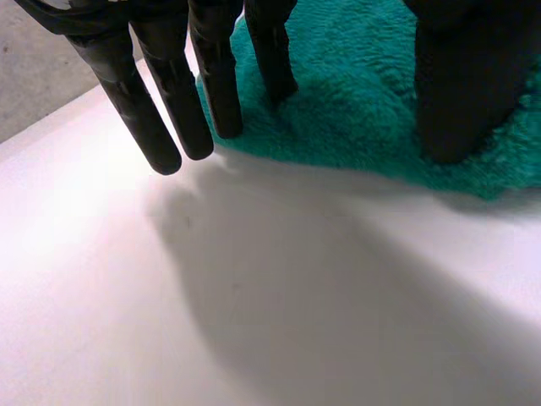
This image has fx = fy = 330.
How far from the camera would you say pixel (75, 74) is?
Depth: 21.2 inches.

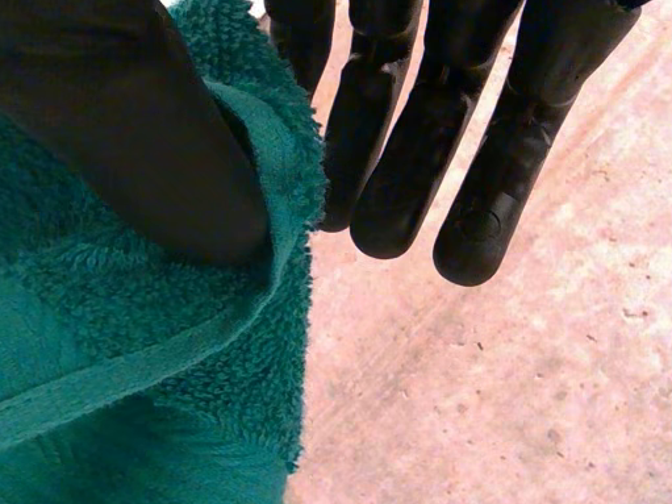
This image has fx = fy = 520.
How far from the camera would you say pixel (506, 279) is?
Depth: 26.1 inches.

